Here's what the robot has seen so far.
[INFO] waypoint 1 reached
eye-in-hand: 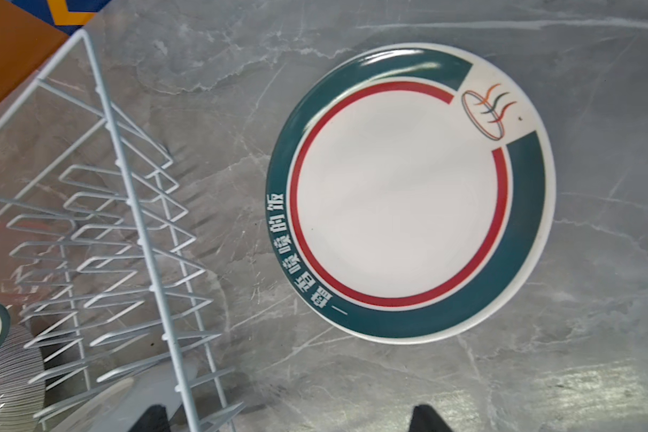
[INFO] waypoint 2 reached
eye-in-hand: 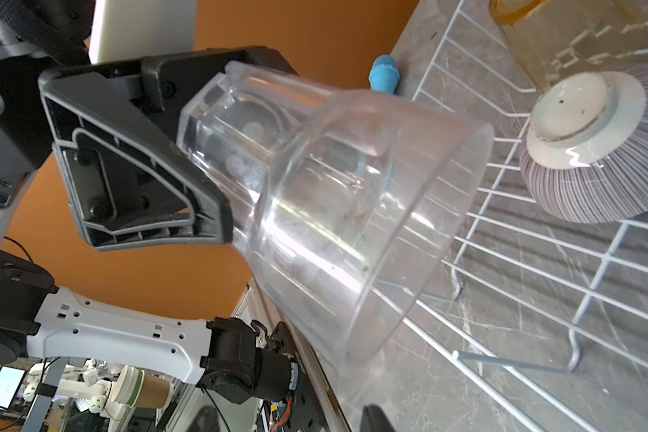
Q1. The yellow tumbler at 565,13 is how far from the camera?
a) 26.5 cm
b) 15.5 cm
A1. a) 26.5 cm

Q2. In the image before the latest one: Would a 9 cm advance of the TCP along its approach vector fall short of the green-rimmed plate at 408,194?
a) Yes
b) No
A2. a) Yes

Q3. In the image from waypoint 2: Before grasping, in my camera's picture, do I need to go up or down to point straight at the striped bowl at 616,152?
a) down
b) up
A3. b) up

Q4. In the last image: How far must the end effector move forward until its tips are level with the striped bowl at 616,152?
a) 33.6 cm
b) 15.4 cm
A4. b) 15.4 cm

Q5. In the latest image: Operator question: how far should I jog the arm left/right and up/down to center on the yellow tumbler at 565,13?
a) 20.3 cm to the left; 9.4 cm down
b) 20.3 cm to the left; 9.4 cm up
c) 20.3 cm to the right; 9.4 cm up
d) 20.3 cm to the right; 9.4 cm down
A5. c) 20.3 cm to the right; 9.4 cm up

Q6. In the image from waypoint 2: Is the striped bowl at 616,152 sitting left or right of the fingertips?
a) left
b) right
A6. b) right

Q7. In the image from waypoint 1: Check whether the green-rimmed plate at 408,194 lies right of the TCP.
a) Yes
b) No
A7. a) Yes

